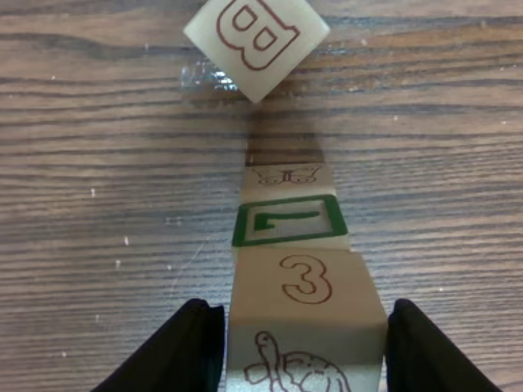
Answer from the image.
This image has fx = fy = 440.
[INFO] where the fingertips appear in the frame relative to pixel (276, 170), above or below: Below
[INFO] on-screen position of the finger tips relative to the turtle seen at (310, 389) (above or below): Above
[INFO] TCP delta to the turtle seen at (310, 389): Right 0.005 meters; down 0.003 meters; back 0.013 meters
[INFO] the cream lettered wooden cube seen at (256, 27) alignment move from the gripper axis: Left 0.008 meters; up 0.054 meters
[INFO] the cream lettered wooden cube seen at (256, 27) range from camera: 0.121 meters
